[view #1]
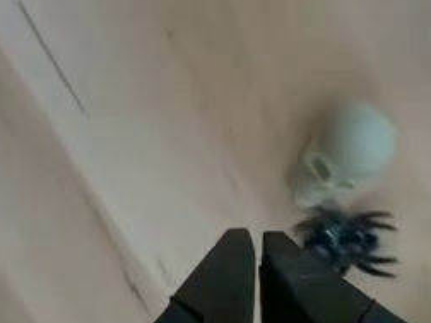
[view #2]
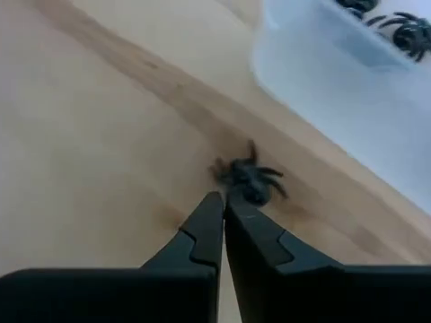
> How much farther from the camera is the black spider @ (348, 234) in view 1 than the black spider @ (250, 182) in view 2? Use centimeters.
3.9
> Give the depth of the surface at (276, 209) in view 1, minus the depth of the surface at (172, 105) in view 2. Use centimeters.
3.8
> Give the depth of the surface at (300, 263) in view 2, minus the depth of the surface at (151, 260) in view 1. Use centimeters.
-11.6
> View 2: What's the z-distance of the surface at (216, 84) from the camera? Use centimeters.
13.6
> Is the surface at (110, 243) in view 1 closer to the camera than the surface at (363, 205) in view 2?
No.
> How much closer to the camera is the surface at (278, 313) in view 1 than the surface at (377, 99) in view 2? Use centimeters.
5.8
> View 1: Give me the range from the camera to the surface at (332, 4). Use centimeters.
15.1
